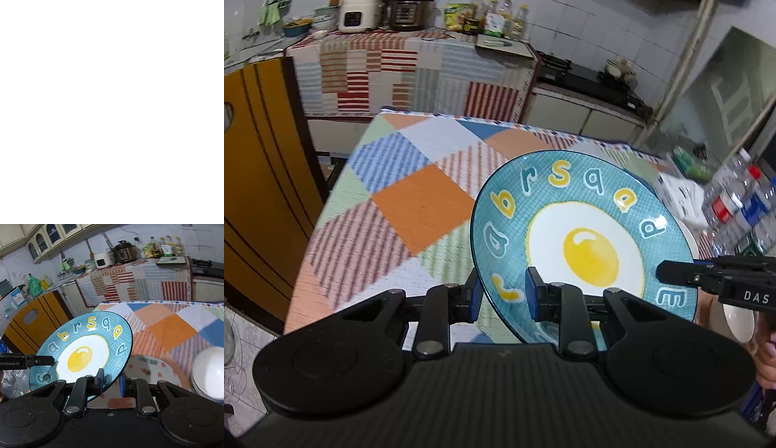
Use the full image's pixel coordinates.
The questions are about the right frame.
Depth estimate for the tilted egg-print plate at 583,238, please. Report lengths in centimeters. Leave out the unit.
19.5
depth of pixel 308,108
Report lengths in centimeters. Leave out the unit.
104.0
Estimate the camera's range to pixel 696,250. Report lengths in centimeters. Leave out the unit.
33.9
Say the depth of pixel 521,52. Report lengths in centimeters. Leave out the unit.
103.1
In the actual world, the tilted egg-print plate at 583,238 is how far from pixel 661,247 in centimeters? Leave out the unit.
7.6
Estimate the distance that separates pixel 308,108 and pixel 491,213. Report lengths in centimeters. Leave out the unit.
150.6
